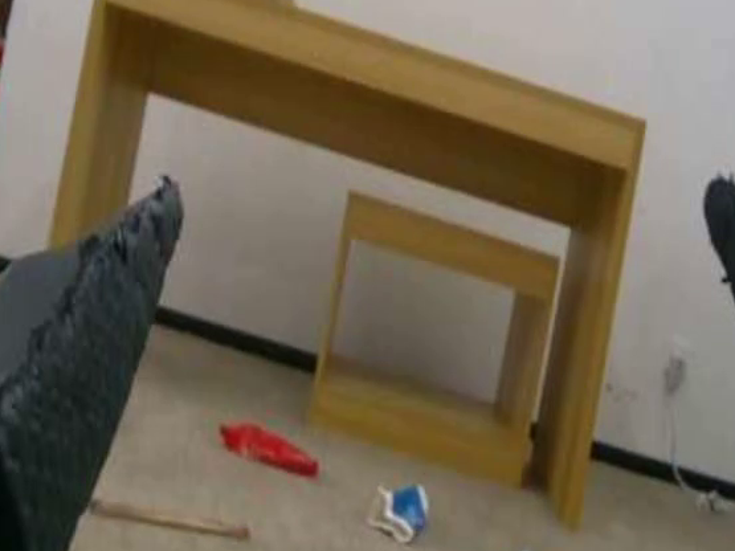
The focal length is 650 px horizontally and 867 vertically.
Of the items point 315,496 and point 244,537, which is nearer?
point 244,537

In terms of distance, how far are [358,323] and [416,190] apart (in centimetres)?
39.3

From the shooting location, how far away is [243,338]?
215.3 centimetres

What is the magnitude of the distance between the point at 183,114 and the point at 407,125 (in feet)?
2.652

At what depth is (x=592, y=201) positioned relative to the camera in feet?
5.619

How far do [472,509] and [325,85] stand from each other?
93.6 centimetres

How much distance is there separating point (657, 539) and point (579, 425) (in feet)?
1.073

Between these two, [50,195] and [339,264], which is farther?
[50,195]

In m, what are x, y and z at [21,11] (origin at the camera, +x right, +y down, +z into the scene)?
(-1.145, -0.658, 2.108)

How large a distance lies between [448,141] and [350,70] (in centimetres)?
41.0

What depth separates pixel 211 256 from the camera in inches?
84.96

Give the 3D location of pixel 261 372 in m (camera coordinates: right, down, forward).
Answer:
(-0.324, 0.221, 1.997)

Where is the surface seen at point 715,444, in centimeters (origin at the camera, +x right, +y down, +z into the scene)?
(120.3, 43.7, 218.8)

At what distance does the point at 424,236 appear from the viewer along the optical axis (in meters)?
1.670

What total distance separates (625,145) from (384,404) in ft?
2.600

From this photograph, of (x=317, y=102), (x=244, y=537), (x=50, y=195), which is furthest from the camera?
(x=50, y=195)

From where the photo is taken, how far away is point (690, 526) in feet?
6.007

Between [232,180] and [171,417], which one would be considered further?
[232,180]

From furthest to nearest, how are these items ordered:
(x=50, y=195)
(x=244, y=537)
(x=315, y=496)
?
(x=50, y=195)
(x=315, y=496)
(x=244, y=537)

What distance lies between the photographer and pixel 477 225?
2196 mm

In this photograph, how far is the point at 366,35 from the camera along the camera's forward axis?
1512 millimetres

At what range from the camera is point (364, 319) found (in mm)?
2160

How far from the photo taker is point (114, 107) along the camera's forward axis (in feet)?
5.453
